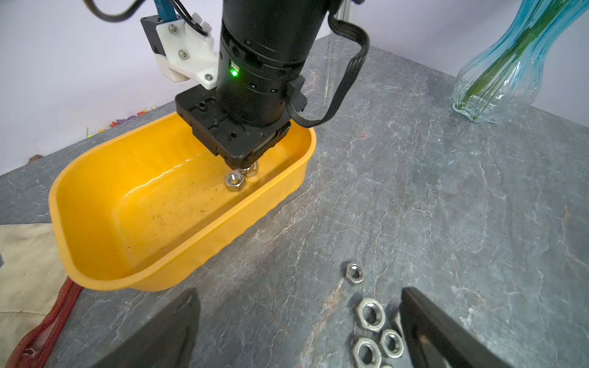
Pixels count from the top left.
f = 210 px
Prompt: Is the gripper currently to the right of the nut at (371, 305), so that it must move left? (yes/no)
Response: no

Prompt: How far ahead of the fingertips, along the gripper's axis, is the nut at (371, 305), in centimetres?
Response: approx. 6.1 cm

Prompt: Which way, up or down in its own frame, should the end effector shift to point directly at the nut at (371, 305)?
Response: down

